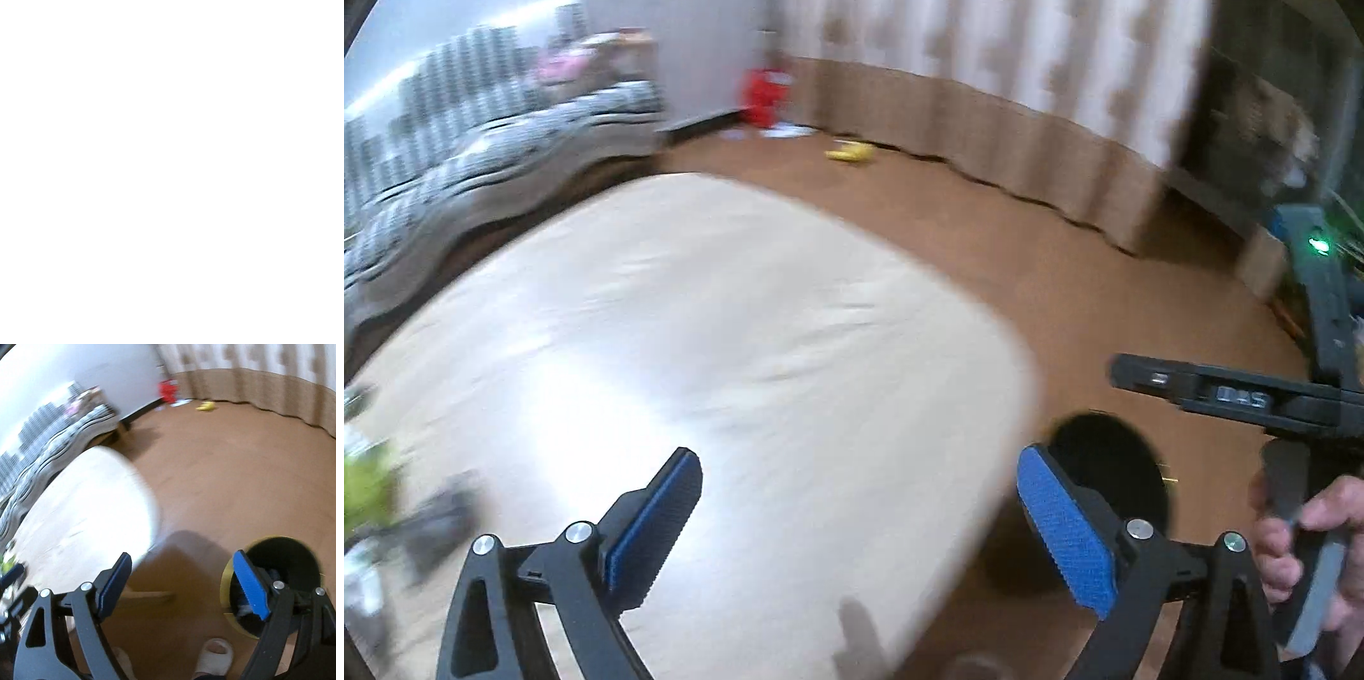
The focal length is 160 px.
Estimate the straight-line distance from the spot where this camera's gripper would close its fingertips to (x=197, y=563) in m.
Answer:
0.495

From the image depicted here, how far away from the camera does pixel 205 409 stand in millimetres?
1303

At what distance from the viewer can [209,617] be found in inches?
17.88

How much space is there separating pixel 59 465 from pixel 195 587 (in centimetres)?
111.6

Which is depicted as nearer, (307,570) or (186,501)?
(307,570)

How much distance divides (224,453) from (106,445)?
1263mm

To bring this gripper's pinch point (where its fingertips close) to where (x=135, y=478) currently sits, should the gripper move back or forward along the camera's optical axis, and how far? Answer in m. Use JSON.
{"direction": "forward", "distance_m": 0.142}

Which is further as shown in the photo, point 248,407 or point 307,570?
point 248,407

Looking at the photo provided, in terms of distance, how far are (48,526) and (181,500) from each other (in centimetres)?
60.2

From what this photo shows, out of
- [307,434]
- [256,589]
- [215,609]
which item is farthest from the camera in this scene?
[307,434]

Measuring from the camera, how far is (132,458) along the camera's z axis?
1.194 m

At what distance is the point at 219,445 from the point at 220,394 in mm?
933

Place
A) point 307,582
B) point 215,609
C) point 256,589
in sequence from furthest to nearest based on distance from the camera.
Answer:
point 215,609 > point 307,582 > point 256,589

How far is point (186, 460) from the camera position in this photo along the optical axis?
0.943 meters

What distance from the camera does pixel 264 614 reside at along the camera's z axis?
5.6cm

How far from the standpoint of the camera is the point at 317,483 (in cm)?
53.2

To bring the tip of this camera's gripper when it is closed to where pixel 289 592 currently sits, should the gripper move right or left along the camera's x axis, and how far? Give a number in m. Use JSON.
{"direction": "right", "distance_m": 0.051}

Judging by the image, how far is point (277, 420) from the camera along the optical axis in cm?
90.7

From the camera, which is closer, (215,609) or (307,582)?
(307,582)

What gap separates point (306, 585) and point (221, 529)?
1.361ft

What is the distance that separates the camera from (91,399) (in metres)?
0.955

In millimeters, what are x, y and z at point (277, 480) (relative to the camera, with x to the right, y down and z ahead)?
(542, -160, 640)

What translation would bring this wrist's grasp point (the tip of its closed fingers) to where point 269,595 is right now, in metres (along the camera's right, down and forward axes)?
(0.038, 0.006, -0.067)

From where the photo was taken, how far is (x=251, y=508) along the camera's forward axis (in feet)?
2.038

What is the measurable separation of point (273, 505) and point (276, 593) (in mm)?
669

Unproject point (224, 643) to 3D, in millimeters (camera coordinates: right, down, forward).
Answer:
(175, 444, 368)

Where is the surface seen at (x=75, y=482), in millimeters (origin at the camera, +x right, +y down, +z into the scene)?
(-255, -78, 372)
